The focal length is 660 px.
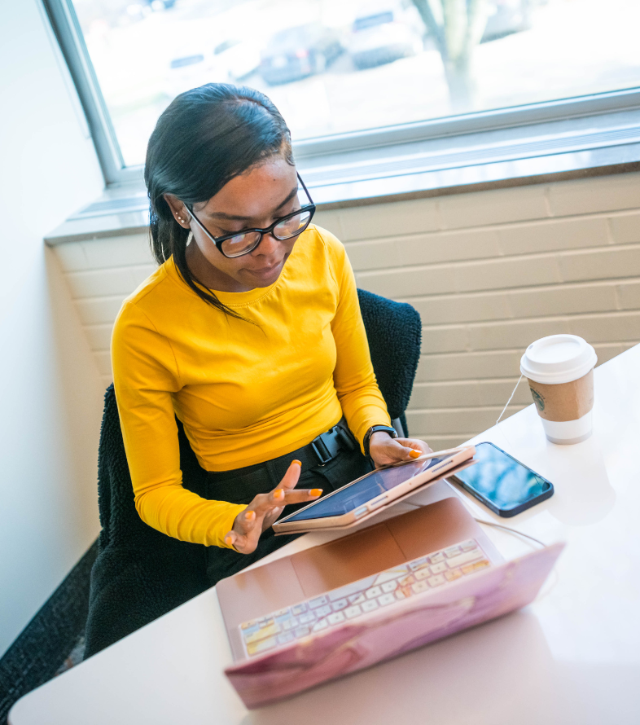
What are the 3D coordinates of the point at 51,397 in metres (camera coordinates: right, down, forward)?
(-0.76, 0.10, 1.88)

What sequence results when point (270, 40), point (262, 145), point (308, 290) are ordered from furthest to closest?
point (270, 40) > point (308, 290) > point (262, 145)

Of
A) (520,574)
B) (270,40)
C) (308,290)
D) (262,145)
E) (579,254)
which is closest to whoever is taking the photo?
(520,574)

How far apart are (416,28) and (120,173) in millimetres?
1019

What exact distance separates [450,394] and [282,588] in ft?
3.86

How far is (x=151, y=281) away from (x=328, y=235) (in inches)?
14.4

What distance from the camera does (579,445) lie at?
0.94 meters

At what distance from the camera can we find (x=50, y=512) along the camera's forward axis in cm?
186

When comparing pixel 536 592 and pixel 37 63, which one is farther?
pixel 37 63

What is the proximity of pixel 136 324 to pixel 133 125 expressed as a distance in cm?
129

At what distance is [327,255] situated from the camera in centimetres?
127

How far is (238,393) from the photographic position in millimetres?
1143

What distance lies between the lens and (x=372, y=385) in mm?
1353

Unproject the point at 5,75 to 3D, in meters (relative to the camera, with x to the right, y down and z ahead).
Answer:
(-0.82, -0.75, 1.73)

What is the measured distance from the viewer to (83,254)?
188cm

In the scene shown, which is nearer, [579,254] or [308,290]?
[308,290]

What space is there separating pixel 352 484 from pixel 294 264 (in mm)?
465

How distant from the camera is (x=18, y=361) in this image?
5.77 ft

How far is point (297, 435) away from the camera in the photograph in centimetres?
123

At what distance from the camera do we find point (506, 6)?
1787 mm

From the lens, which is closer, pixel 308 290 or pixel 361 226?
pixel 308 290

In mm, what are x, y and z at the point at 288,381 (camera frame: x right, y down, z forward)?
(-56, 34, 1186)

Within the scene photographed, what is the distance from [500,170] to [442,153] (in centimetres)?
26
